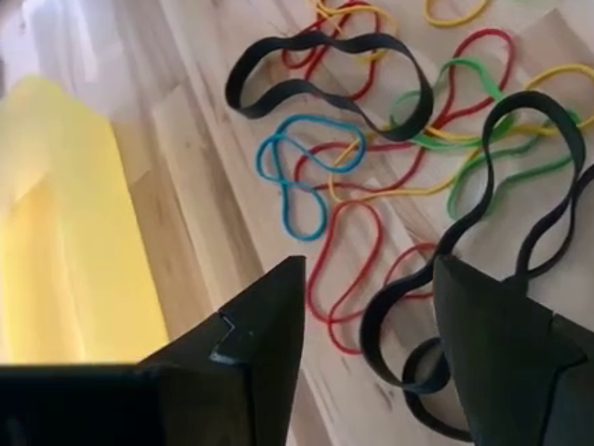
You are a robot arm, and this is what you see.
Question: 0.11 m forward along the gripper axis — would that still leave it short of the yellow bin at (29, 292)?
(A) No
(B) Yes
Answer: B

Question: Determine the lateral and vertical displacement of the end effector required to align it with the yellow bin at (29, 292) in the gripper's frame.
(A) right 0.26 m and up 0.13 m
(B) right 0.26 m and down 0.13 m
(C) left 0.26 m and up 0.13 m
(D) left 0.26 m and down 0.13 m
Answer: D

